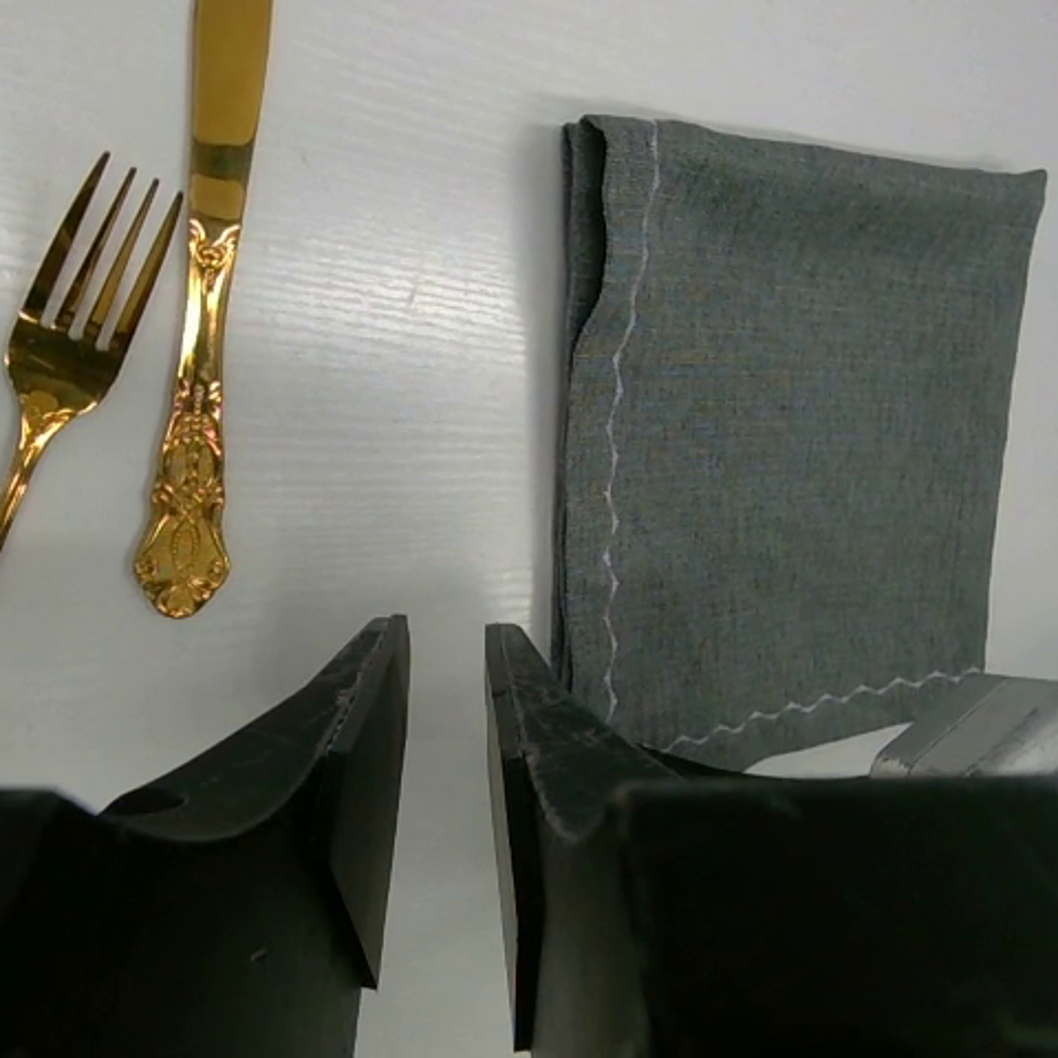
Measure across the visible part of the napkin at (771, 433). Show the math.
True size ≈ 24.1 cm
Edge pixels: (729, 765), (808, 146)
Size in the image = √((808 - 729)² + (765 - 146)²) = 624 px
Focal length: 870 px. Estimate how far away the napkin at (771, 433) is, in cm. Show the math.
Depth = focal length × true size / size in the image = 870 × 24.1 / 624 = 33.6 cm
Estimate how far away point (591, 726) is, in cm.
9.6
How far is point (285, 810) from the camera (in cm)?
7.3
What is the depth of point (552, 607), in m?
0.314
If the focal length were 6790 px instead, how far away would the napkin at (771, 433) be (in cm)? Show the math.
Depth = focal length × true size / size in the image = 6790 × 24.1 / 624 = 262.2 cm
